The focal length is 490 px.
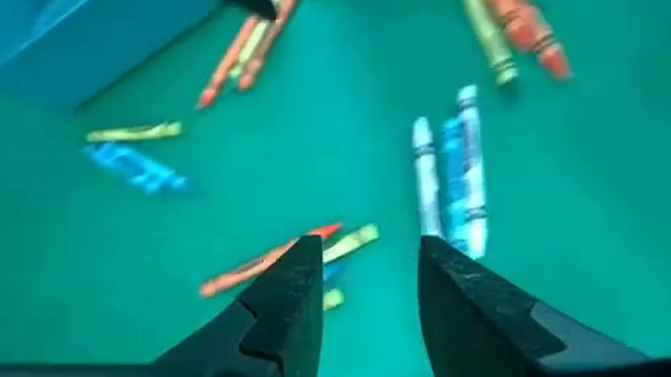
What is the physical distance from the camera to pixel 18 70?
0.315m

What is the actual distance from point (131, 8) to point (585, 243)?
30.1 cm

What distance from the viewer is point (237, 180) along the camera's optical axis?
0.312 meters

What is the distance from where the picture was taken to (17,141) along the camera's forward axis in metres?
0.400

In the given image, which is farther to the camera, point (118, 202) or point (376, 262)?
point (118, 202)

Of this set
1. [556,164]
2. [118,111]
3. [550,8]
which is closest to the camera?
[556,164]

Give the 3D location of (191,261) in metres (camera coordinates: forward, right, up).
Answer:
(0.309, -0.090, -0.045)

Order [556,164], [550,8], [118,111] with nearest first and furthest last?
[556,164] → [550,8] → [118,111]

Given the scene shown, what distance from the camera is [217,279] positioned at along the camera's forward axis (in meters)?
0.292

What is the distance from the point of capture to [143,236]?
32.7 cm

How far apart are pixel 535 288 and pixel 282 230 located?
0.461ft

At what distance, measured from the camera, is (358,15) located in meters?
0.312

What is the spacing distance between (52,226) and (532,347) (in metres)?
0.378

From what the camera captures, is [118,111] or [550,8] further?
[118,111]

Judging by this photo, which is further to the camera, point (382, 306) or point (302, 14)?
point (302, 14)

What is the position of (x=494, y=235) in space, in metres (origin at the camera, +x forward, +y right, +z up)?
(0.249, 0.080, -0.024)

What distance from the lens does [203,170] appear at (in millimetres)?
324

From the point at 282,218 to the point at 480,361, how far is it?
0.226 meters

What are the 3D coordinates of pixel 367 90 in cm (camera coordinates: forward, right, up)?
(29.6, 1.9, 5.9)

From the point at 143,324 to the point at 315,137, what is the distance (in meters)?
0.160

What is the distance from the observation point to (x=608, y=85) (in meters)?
0.249

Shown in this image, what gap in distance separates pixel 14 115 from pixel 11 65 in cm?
12.0

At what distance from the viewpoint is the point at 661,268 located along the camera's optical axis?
22.1 centimetres
